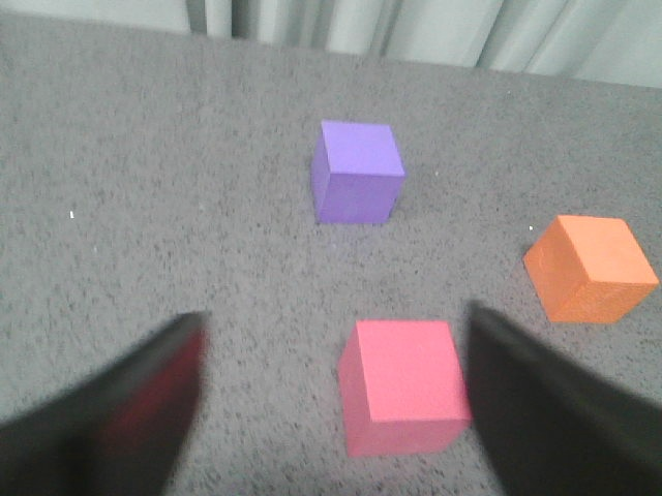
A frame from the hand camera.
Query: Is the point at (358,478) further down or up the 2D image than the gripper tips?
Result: Down.
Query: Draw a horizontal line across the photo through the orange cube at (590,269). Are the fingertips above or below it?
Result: Below.
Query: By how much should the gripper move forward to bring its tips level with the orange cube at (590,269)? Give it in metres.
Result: 0.236 m.
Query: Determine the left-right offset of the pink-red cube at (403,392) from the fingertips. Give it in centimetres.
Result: Right 4.2 cm.
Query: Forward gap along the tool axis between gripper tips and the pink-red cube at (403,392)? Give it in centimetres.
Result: 13.5 cm.
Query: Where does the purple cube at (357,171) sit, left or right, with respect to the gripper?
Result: Right.
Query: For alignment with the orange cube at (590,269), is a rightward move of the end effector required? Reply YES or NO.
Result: YES.
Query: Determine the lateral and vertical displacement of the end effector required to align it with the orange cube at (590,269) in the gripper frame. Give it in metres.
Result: Right 0.190 m and down 0.086 m.
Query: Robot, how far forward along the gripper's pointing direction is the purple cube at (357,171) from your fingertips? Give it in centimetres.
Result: 28.1 cm.
